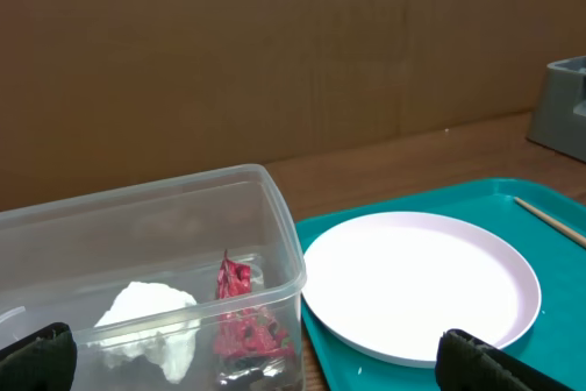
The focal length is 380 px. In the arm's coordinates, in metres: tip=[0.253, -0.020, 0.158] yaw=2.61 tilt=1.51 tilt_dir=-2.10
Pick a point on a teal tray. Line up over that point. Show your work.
Teal tray: pixel (567, 348)
Spot straight below the gripper: below the image
Error right in the image ~ 0.195 m
Error up in the image ~ 0.112 m
Image right, in the arm's axes = (cos(yaw), sin(yaw)) = (cos(2.61), sin(2.61)) = (-0.862, 0.507)
Image up, in the arm's axes = (-sin(yaw), cos(yaw)) = (-0.507, -0.862)
Move = error right * image right + error up * image up = 0.195 * (-0.862, 0.507) + 0.112 * (-0.507, -0.862) = (-0.225, 0.002) m
Goal = tip + move = (0.253, -0.020) + (-0.225, 0.002) = (0.028, -0.018) m
Length of the move = sqrt((-0.225)**2 + 0.002**2) = 0.225 m
Lined up to begin with (within 0.02 m)? 0.225 >= 0.02, so no
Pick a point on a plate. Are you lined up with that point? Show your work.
Plate: pixel (415, 275)
Spot straight below the gripper: below the image
Error right in the image ~ 0.122 m
Error up in the image ~ 0.199 m
Image right, in the arm's axes = (cos(yaw), sin(yaw)) = (cos(2.61), sin(2.61)) = (-0.862, 0.507)
Image up, in the arm's axes = (-sin(yaw), cos(yaw)) = (-0.507, -0.862)
Move = error right * image right + error up * image up = 0.122 * (-0.862, 0.507) + 0.199 * (-0.507, -0.862) = (-0.206, -0.110) m
Goal = tip + move = (0.253, -0.020) + (-0.206, -0.110) = (0.047, -0.130) m
Length of the move = sqrt((-0.206)**2 + (-0.110)**2) = 0.234 m
Lined up (within 0.02 m)? 0.234 >= 0.02, so no
